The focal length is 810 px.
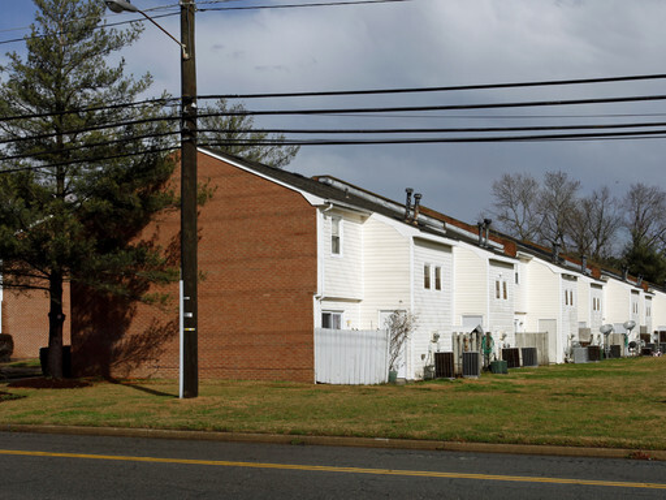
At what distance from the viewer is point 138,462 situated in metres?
11.8

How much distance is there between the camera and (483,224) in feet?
147

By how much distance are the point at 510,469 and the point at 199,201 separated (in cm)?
1669

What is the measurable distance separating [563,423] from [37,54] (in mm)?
18119

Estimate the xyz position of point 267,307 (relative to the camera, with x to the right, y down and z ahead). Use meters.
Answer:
(-2.16, 1.90, 26.49)

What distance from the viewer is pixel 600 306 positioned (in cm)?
5841

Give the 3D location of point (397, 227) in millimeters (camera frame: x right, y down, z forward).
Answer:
(2347, -829, 29341)

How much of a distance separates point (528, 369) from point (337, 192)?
12.3m

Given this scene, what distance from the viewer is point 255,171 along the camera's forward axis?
27.3 metres

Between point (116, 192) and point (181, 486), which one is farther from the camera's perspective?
point (116, 192)

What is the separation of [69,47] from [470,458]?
18.1 metres

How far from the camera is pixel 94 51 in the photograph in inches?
961

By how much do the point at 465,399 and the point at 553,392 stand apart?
390cm

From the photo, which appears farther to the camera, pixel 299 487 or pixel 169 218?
pixel 169 218

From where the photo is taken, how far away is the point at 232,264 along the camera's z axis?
27310mm

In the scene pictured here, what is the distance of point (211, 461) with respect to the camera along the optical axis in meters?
11.9

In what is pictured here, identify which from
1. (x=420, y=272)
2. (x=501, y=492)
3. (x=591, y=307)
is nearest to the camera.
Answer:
(x=501, y=492)

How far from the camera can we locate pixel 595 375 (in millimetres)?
31808

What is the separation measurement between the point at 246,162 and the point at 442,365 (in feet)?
34.1

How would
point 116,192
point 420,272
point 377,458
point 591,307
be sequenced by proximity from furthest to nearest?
point 591,307 → point 420,272 → point 116,192 → point 377,458

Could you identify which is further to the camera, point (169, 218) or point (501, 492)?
point (169, 218)

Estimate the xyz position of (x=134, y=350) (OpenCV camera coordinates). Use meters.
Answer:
(-7.01, 3.56, 28.51)

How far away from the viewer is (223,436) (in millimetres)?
14735
